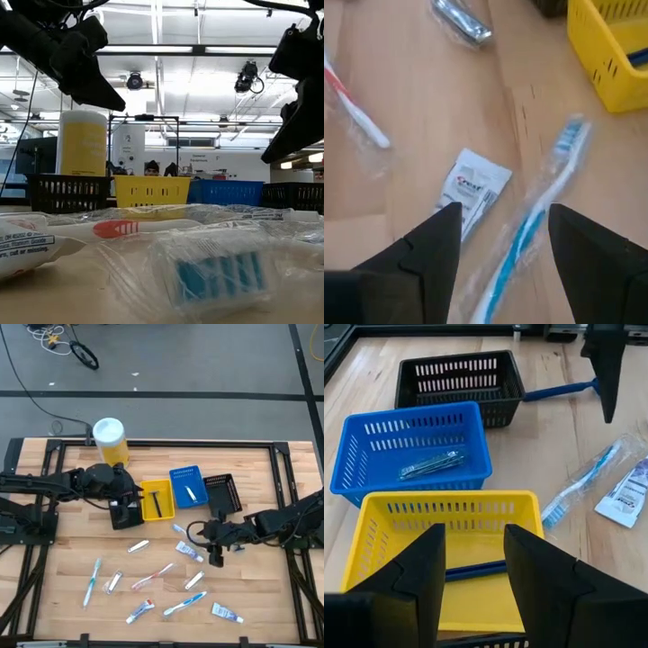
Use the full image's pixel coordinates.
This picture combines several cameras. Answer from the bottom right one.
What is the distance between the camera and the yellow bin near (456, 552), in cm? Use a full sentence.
The distance between the lens and the yellow bin near (456, 552) is 27.9 centimeters.
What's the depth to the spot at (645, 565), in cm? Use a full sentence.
Along the camera's viewing axis, the spot at (645, 565) is 28.2 centimeters out.
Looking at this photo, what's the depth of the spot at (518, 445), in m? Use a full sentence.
The z-distance from the camera to the spot at (518, 445) is 0.373 meters.
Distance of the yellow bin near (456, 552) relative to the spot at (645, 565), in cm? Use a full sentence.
The distance of the spot at (645, 565) from the yellow bin near (456, 552) is about 17.3 centimeters.
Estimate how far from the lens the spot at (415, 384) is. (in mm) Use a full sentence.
Looking through the camera, the spot at (415, 384) is about 421 millimeters away.
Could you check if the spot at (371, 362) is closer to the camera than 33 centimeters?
no
